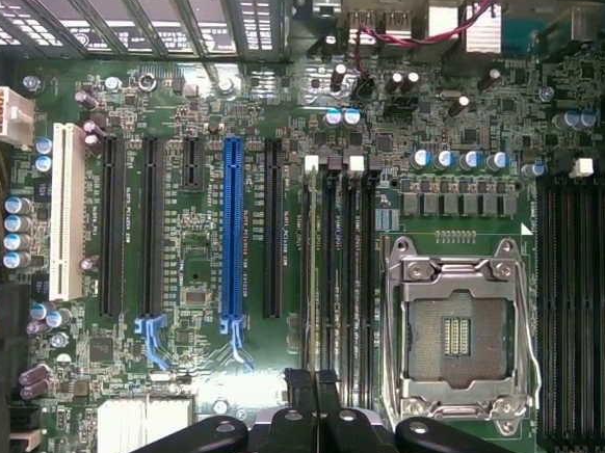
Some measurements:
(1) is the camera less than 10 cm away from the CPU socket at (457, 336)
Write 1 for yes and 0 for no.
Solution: 0
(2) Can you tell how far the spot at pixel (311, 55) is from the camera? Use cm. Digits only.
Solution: 21.8
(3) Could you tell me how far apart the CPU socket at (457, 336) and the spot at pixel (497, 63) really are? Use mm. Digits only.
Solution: 148
